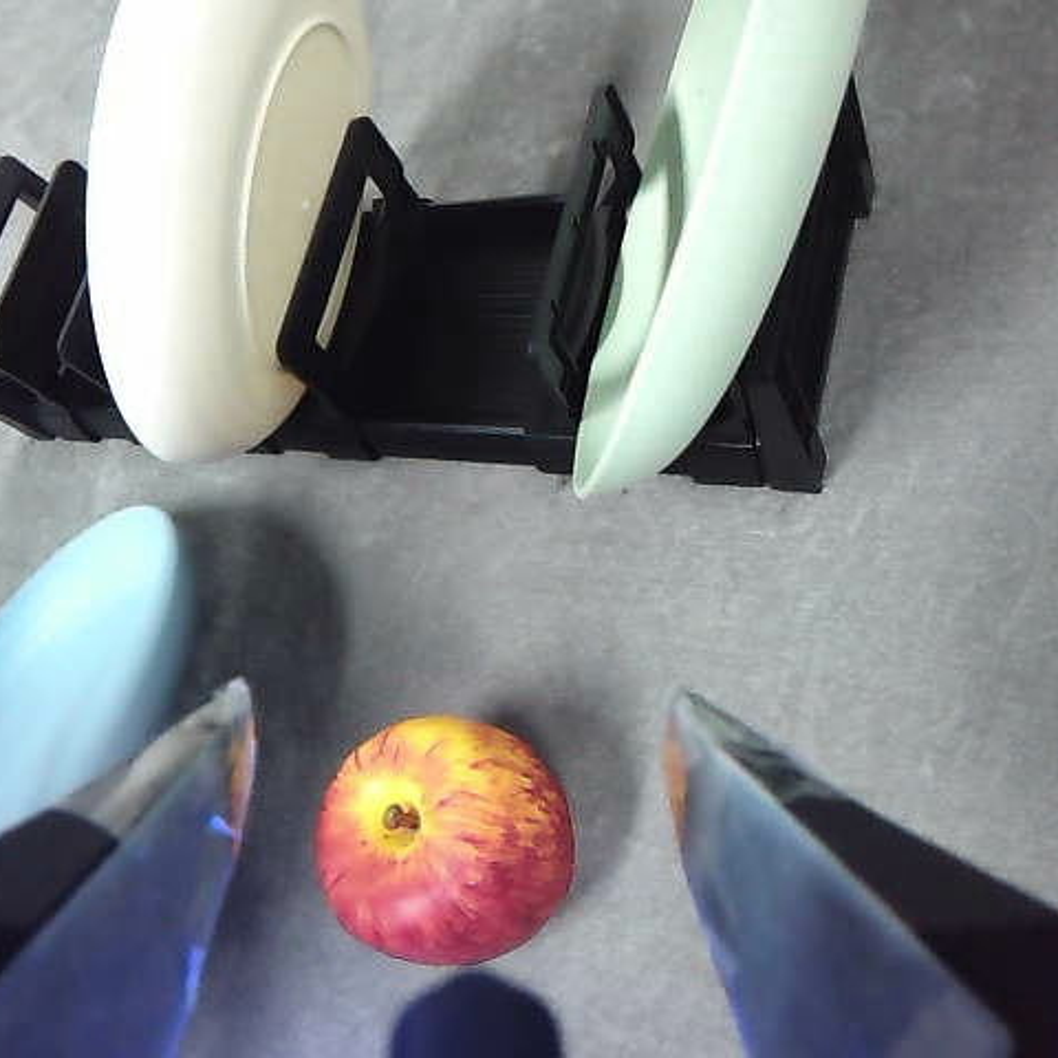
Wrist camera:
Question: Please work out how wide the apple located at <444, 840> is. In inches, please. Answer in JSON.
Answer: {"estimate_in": 3.0}

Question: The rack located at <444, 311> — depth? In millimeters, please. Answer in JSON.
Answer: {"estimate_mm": 421}

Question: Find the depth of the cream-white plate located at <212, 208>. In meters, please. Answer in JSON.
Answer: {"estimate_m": 0.282}

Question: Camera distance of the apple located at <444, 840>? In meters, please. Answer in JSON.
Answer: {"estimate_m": 0.269}

